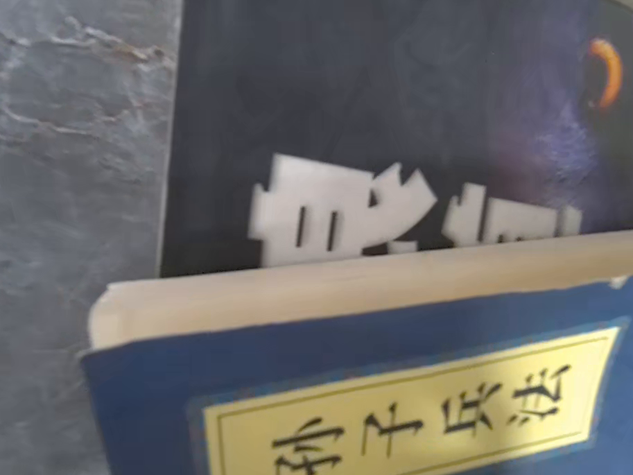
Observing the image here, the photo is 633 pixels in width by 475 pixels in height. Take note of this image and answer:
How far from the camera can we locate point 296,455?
0.286 ft

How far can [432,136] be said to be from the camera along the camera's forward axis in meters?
0.116

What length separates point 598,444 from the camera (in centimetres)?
10.8

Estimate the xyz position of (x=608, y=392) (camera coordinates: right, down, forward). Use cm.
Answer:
(6.9, 3.5, 10.5)

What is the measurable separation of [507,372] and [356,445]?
36 mm

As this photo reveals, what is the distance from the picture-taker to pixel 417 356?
9.0 centimetres

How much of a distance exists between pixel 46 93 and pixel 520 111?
0.376ft

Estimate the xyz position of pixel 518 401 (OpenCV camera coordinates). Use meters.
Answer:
(0.046, 0.035, 0.100)

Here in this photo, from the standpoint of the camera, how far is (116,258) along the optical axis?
11.5 cm

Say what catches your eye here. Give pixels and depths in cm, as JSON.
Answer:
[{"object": "yellow title label", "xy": [448, 464], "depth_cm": 9.8}]

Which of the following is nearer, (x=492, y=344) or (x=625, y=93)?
(x=492, y=344)

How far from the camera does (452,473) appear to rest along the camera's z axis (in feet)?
0.325

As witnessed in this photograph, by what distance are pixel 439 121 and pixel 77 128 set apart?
86 mm

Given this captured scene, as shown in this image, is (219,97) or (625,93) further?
(625,93)

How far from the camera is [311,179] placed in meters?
0.109

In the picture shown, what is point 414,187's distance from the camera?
116 mm

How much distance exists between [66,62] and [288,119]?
0.176ft
